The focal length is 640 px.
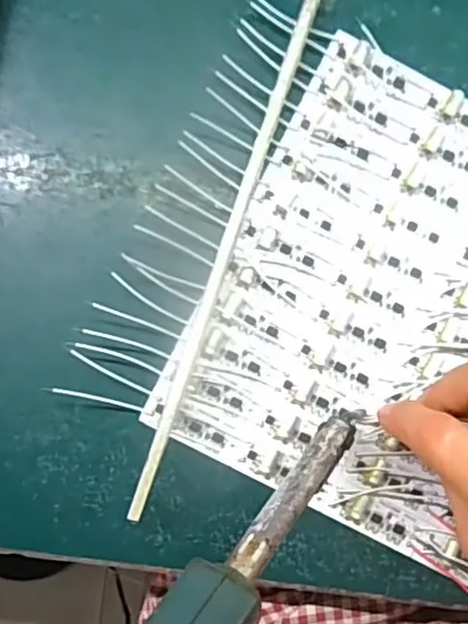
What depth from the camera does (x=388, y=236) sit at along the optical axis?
294 mm

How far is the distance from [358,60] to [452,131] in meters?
0.053

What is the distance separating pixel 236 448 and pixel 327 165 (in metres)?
0.134

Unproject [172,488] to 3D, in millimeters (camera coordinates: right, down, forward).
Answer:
(-27, 82, 285)

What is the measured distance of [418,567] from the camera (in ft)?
0.894

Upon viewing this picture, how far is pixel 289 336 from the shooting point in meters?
0.290

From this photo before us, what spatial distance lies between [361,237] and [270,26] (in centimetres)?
10.0

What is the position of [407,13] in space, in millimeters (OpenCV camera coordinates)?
(80, -132, 310)

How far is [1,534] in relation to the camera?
11.35 inches

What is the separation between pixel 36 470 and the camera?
29.0cm

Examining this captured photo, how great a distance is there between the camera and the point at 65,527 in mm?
286

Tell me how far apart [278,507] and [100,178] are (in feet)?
0.557

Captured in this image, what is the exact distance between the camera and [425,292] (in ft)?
0.951

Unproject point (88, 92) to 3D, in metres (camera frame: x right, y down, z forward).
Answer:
(-0.063, -0.093, 0.308)

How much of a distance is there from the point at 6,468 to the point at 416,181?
0.744ft

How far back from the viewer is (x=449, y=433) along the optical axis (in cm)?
22.2

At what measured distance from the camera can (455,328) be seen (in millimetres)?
285

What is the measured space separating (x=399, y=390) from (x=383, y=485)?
44mm
